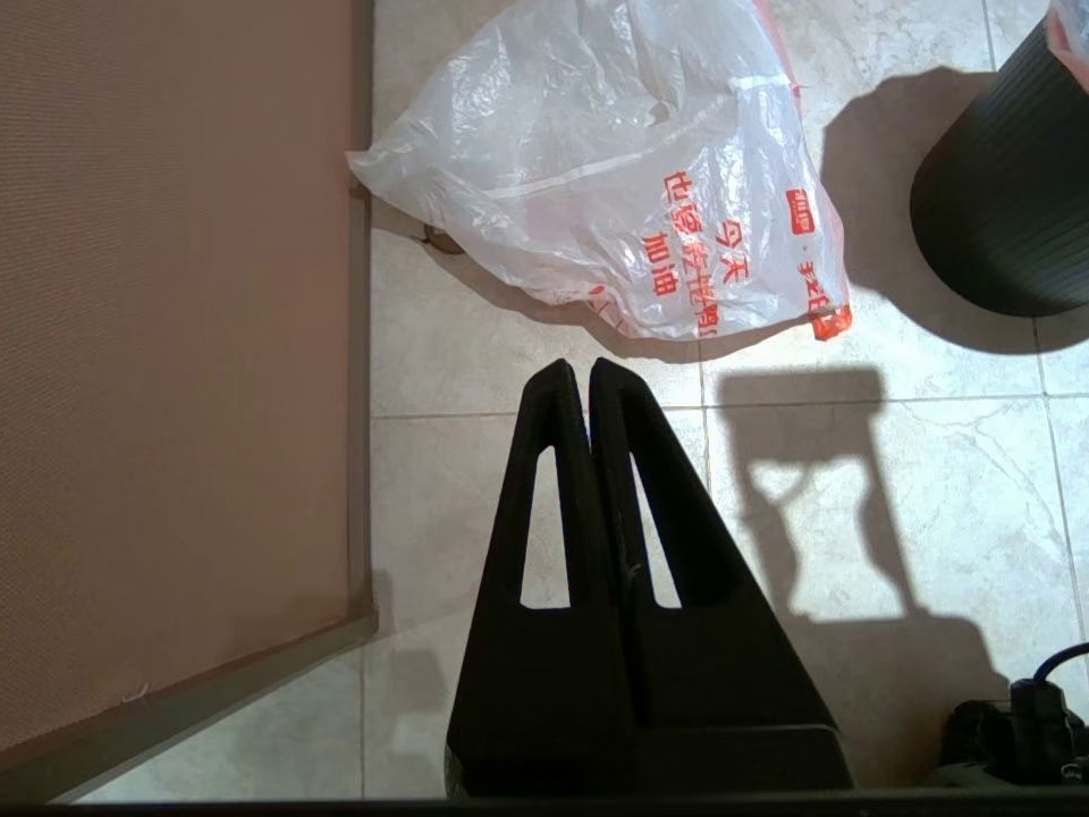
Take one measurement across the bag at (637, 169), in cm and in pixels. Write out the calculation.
Actual size: about 38.0 cm
Edge pixels: (353, 169), (813, 169)
Apparent size = 813 - 353 = 460 px
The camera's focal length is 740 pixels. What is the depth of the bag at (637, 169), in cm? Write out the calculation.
Depth = focal length * actual size / apparent size = 740 * 38.0 / 460 = 61.1 cm
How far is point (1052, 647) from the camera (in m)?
0.623
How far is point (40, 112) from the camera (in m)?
0.304
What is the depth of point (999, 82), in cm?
53.8
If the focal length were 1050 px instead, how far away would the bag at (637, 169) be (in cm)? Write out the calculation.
Depth = focal length * actual size / apparent size = 1050 * 38.0 / 460 = 86.7 cm
